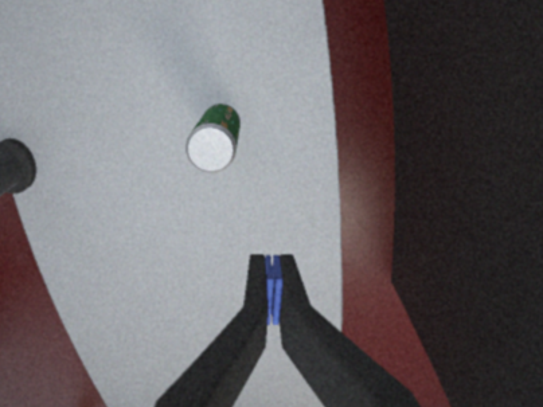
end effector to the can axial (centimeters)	27
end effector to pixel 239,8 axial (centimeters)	40
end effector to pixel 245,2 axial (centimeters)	40
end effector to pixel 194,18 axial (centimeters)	41
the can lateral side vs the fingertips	left
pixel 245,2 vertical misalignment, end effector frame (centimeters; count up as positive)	+12
